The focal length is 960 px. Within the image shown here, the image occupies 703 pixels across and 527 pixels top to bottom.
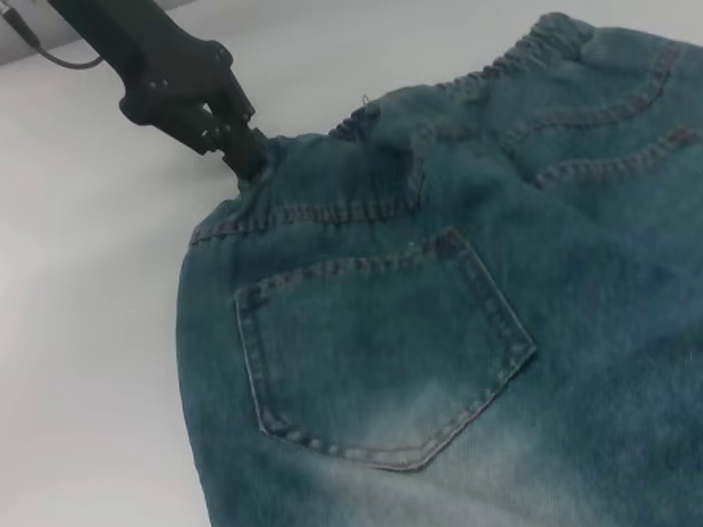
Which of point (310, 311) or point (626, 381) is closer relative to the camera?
point (626, 381)

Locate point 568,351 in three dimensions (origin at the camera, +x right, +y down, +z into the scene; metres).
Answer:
(0.085, 0.034, 0.375)

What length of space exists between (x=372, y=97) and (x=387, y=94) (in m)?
0.037

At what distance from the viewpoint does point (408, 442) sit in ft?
1.178

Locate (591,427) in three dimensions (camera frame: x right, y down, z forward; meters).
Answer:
(0.085, 0.058, 0.342)

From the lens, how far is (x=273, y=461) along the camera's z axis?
1.189 feet

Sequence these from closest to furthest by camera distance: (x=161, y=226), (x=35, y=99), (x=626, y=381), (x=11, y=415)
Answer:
(x=626, y=381) → (x=11, y=415) → (x=161, y=226) → (x=35, y=99)

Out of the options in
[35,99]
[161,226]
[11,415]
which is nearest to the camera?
[11,415]

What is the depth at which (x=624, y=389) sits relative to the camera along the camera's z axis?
0.351 metres

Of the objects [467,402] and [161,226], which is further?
[161,226]

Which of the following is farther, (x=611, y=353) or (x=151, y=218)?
(x=151, y=218)

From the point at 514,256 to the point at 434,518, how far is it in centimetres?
14.7

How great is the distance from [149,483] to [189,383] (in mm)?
51

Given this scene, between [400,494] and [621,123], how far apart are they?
0.260 m

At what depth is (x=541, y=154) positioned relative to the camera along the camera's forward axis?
0.497 m

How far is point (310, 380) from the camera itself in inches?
15.65

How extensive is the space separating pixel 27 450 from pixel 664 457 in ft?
0.840

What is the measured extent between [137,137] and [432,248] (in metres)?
0.275

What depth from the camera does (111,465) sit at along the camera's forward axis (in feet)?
1.278

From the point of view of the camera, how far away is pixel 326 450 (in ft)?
1.190

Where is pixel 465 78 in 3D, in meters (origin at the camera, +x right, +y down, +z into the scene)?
(0.070, -0.113, 0.588)

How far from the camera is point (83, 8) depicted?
0.514 meters

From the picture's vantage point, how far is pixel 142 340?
45.5 cm
